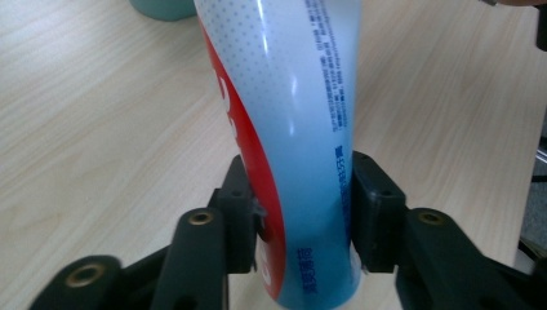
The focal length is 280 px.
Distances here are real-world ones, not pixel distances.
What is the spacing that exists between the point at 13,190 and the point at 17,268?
0.143ft

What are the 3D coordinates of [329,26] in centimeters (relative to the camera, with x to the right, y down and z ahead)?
(1.4, -3.2, 7.0)

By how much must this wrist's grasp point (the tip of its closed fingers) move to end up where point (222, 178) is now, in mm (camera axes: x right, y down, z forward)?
(-42, 7, 64)

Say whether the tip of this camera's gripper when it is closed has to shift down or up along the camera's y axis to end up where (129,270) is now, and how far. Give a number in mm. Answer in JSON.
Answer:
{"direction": "down", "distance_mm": 18}

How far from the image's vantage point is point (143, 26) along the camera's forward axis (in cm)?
22.1

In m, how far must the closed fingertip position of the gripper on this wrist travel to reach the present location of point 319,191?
0.035

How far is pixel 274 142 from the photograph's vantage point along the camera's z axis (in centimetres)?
7.5

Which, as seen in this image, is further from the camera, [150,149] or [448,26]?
[448,26]

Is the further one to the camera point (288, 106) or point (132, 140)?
point (132, 140)

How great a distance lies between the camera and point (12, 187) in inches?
6.22

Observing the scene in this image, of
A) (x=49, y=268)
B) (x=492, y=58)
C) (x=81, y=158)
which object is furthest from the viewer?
(x=492, y=58)

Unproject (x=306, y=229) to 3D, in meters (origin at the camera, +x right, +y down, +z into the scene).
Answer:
(0.009, 0.021, 0.081)

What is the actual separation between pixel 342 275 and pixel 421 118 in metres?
0.176

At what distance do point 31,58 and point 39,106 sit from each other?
0.138 ft

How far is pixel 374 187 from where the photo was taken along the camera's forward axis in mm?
77

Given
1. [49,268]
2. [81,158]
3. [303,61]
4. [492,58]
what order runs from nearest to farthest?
[303,61], [49,268], [81,158], [492,58]

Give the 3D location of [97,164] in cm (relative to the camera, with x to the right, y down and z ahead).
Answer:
(-10.8, 0.6, 17.0)

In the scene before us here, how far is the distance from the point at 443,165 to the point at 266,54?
186 millimetres

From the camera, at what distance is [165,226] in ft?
0.529

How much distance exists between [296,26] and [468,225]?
188mm

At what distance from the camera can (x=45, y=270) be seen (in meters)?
0.144

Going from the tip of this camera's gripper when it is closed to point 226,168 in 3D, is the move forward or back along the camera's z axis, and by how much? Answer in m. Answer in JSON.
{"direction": "forward", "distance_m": 0.067}

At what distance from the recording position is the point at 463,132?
0.219 metres

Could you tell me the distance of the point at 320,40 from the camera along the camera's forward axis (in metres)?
0.070

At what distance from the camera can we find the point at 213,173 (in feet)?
0.585
